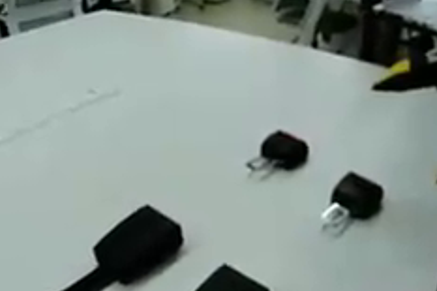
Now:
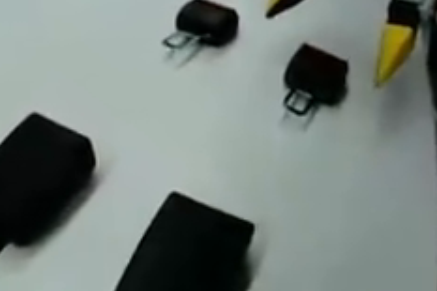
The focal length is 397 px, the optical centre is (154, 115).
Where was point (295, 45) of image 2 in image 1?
[343, 173]
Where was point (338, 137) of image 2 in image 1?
[363, 245]
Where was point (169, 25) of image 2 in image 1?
[255, 150]
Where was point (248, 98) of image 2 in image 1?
[301, 210]
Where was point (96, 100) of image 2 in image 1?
[192, 201]
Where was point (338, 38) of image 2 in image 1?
[390, 165]
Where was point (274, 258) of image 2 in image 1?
out of view
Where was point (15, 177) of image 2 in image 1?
[129, 241]
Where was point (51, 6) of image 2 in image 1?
[170, 125]
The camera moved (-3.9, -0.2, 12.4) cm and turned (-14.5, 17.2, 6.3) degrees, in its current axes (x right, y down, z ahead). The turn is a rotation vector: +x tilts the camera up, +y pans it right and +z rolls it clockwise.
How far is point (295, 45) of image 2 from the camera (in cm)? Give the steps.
Same point in image 1: (343, 173)
Lens distortion: too large to triangulate
Depth: about 36.6 cm
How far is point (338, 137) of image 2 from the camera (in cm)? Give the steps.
Same point in image 1: (363, 245)
Lens distortion: too large to triangulate
Depth: about 27.3 cm
